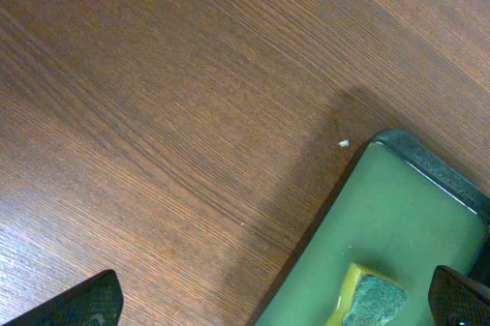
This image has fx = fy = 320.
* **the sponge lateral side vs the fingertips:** Right
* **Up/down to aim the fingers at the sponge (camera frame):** Down
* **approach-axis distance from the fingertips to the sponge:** 14 cm
